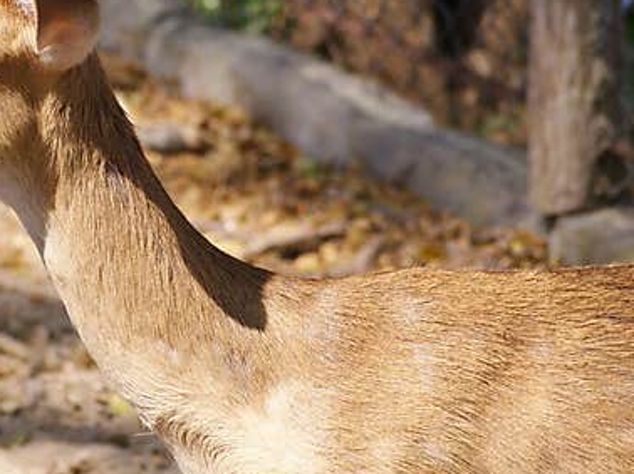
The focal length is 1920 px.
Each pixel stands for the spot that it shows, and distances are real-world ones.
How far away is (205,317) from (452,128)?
4.03 metres

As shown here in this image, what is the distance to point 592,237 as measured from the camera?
21.3ft

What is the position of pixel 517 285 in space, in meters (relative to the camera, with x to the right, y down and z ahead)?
(0.38, 0.09, 3.73)

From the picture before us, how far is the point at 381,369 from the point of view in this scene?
354 cm

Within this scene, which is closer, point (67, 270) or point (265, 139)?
point (67, 270)

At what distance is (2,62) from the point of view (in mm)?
3521

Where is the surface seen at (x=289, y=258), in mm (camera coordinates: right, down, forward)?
(-98, 77, 6805)

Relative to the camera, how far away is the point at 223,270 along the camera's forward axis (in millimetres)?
3732

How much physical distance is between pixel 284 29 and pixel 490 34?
102 centimetres

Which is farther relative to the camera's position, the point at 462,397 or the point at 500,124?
the point at 500,124

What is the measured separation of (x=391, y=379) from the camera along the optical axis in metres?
3.52

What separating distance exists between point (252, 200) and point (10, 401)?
1694mm

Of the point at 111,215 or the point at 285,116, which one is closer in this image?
the point at 111,215

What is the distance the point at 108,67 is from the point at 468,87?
60.7 inches

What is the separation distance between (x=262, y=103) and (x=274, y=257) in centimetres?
123

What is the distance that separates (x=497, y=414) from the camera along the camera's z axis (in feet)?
11.4

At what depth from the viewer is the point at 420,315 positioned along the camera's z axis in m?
3.63

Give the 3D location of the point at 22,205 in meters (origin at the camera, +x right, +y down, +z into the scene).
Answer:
(-0.56, -0.06, 3.67)

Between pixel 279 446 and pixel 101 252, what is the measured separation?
506mm

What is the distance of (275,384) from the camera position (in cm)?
358

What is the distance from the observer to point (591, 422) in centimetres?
346
